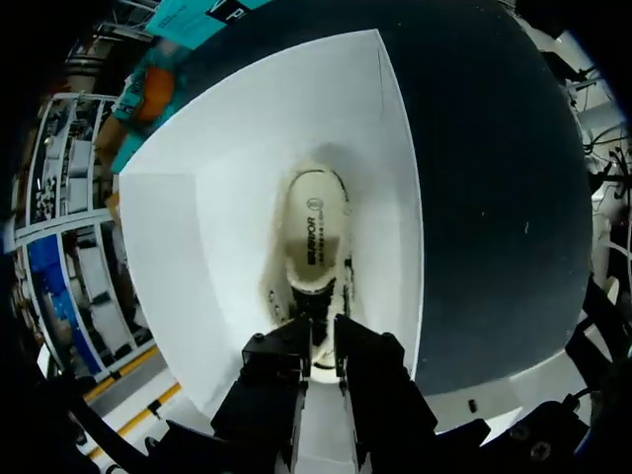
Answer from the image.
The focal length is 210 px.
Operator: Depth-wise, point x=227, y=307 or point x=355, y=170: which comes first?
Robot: It looks like point x=355, y=170 is nearer.
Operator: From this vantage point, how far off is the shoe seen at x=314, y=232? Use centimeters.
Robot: Depth: 21.6 cm.
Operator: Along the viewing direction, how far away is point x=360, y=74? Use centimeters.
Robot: It's about 10.5 cm away.
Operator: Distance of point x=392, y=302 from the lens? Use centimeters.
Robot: 23.2 cm or so.
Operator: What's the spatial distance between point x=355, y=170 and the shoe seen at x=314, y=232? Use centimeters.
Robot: Just about 8.1 cm.
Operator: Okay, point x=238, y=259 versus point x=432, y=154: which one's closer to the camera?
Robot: Going with point x=432, y=154.
